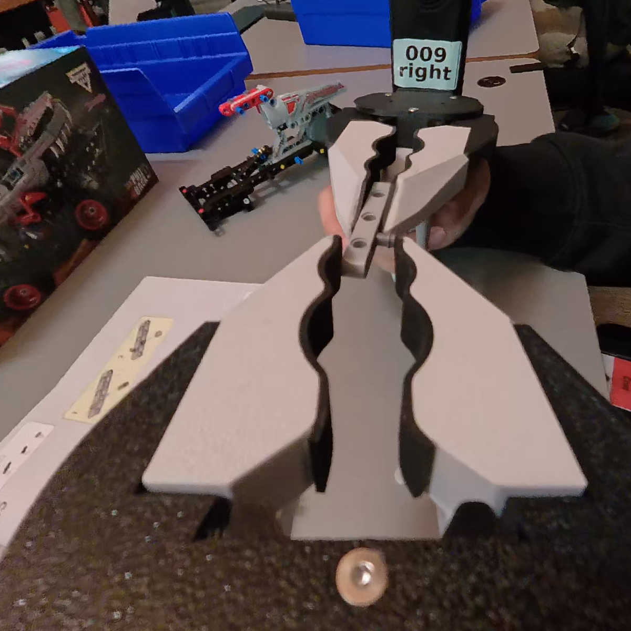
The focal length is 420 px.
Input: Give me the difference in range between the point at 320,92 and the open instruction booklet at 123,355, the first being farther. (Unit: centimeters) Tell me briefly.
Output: Just about 6.3cm.
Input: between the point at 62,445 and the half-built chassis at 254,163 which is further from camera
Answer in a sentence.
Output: The half-built chassis at 254,163 is the more distant one.
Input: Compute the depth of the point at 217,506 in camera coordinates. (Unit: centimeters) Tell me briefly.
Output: 6.6cm, roughly.
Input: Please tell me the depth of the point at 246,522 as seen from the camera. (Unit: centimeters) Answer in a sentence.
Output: It's about 6.2cm away.
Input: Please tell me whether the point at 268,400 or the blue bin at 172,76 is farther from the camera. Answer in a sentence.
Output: The blue bin at 172,76 is deeper.
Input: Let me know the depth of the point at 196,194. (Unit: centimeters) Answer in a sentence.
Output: It's roughly 42.1cm from the lens.
